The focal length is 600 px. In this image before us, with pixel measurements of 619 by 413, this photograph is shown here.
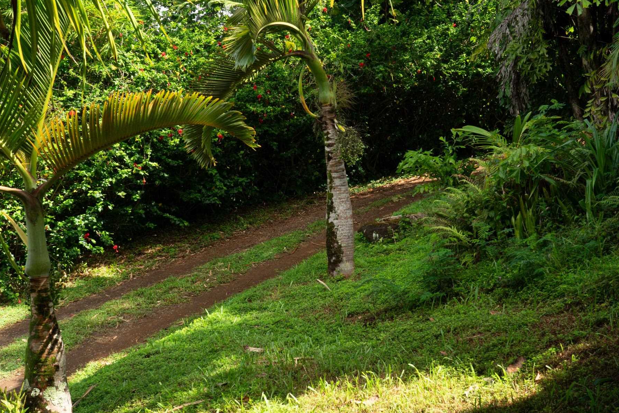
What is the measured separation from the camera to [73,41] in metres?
8.99

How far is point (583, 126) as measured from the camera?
22.3 feet

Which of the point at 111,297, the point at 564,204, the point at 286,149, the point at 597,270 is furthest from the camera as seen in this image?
the point at 286,149

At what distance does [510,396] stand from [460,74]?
13018mm

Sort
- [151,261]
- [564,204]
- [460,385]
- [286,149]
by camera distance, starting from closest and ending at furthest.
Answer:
[460,385] → [564,204] → [151,261] → [286,149]

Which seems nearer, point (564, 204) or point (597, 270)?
point (597, 270)

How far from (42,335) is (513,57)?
807cm

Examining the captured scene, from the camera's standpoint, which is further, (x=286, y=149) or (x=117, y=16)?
(x=286, y=149)

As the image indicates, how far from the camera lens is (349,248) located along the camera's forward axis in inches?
293

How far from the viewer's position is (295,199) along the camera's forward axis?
14.1 metres

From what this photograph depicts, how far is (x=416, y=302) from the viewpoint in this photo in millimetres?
5146

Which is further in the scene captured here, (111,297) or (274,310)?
(111,297)

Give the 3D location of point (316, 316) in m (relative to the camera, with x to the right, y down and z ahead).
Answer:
(0.07, 1.06, 5.81)

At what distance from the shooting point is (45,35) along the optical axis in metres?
4.57

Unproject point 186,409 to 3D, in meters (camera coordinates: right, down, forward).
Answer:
(-0.83, 1.37, 4.10)

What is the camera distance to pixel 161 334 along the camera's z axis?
22.6ft

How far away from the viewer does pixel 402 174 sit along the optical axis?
46.2 ft

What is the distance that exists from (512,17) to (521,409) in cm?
815

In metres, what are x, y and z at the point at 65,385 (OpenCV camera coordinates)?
(-1.74, 1.27, 4.33)

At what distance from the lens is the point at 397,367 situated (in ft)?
12.6

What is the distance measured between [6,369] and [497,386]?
5.80m

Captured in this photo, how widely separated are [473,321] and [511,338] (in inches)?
20.5

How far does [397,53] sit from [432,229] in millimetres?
8869
